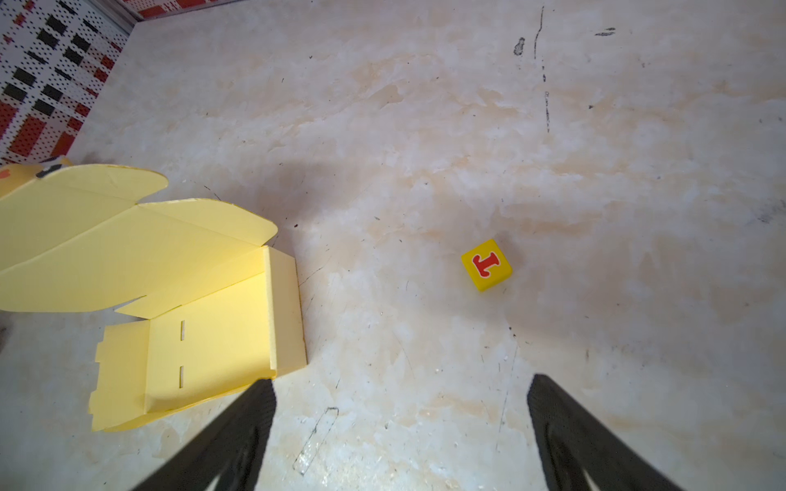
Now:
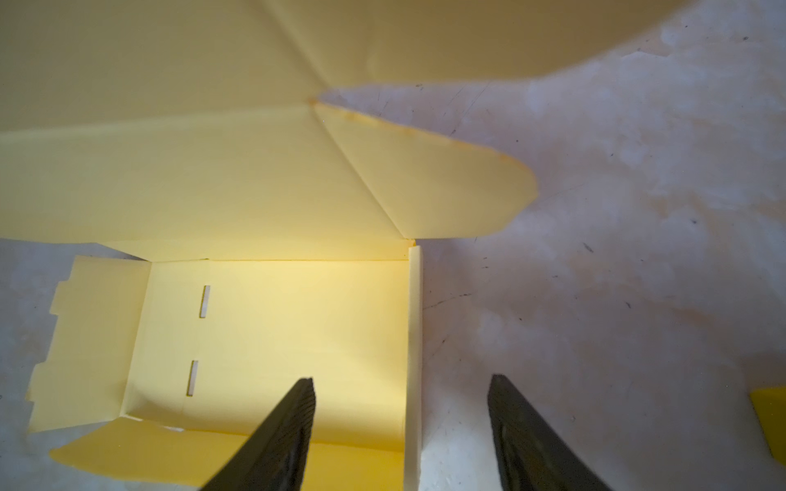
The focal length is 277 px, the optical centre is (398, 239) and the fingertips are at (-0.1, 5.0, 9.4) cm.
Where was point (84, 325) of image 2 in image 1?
[115, 363]
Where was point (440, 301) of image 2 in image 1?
[307, 278]
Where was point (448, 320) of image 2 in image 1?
[313, 286]
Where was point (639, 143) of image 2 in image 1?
[394, 152]
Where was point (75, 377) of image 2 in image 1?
[113, 394]
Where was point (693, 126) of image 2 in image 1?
[419, 133]
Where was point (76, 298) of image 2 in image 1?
[109, 351]
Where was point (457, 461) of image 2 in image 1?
[327, 362]
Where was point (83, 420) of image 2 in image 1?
[122, 420]
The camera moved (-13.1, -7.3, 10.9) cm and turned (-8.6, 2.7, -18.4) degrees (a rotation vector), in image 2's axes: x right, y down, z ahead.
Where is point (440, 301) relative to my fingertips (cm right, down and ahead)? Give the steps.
Same point in image 1: (307, 278)
Lens distortion: small
Corrected for the turn = (307, 278) rotated by (8.6, -2.7, 18.4) degrees = (292, 204)
Shift in x = 292 − 440 = -148 px
Pixels from centre = 292 − 398 = -106 px
Depth = (focal length × move right − pixels from centre × move ahead) / shift = (277 × (-13.1) − (-106) × 10.9) / (-148) = (-3628.7 − (-1155.4)) / (-148) = -2473.3 / (-148) = 16.7 cm
Right of the camera ≈ 2.5 cm
Down from the camera ≈ 3.5 cm
From the fingertips = (right, down, depth) − fingertips = (2.5, 3.5, 16.7) − (-0.1, 5.0, 9.4) = (2.6, -1.5, 7.3) cm
If I closed now, would that point be between the fingertips? no
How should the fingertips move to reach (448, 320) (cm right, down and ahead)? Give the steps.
Same point in image 1: (313, 286)
Lens distortion: small
Corrected for the turn = (313, 286) rotated by (8.6, -2.7, 18.4) degrees = (295, 214)
Shift in x = 295 − 448 = -153 px
Pixels from centre = 295 − 398 = -103 px
Depth = (focal length × move right − pixels from centre × move ahead) / shift = (277 × (-13.1) − (-103) × 10.9) / (-153) = (-3628.7 − (-1122.7)) / (-153) = -2506 / (-153) = 16.4 cm
Right of the camera ≈ 3.0 cm
Down from the camera ≈ 4.5 cm
From the fingertips = (right, down, depth) − fingertips = (3.0, 4.5, 16.4) − (-0.1, 5.0, 9.4) = (3.1, -0.5, 7.0) cm
If I closed now, would that point be between the fingertips? no
